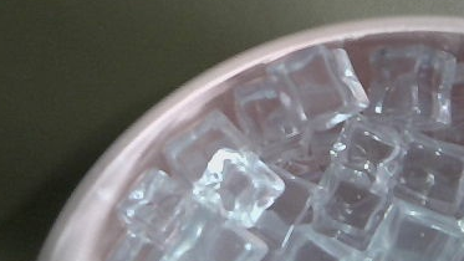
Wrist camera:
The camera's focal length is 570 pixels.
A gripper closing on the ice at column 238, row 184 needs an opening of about 2 centimeters.
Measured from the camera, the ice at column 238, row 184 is 18 centimeters away.
